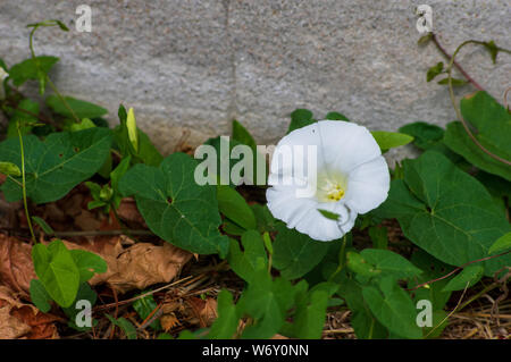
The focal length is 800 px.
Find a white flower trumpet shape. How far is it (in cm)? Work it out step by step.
Pixel: (326, 178)
Endpoints: (274, 216), (375, 142)
Apparent span = sqrt((375 - 274)^2 + (216 - 142)^2) = 125 px
True span ≈ 5.6 cm
Distance from the camera = focal length * true span / apparent span = 800 * 5.6 / 125 = 35.8 cm
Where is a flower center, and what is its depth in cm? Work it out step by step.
Pixel: (331, 187)
Endpoints: (316, 196), (344, 179)
Apparent span = sqrt((344 - 316)^2 + (196 - 179)^2) = 33 px
True span ≈ 1.5 cm
Distance from the camera = focal length * true span / apparent span = 800 * 1.5 / 33 = 36.4 cm
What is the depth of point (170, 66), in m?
0.43
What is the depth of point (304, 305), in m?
0.34
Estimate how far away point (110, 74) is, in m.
0.44
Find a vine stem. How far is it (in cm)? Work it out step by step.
Pixel: (24, 185)
Endpoints: (18, 121), (34, 243)
Apparent span = sqrt((34 - 18)^2 + (243 - 121)^2) = 123 px
True span ≈ 5.8 cm
Distance from the camera = focal length * true span / apparent span = 800 * 5.8 / 123 = 37.7 cm
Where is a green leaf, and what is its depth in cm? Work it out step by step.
Pixel: (177, 204)
Endpoints: (137, 165), (226, 253)
Apparent span = sqrt((226 - 137)^2 + (253 - 165)^2) = 125 px
True span ≈ 5.9 cm
Distance from the camera = focal length * true span / apparent span = 800 * 5.9 / 125 = 37.8 cm
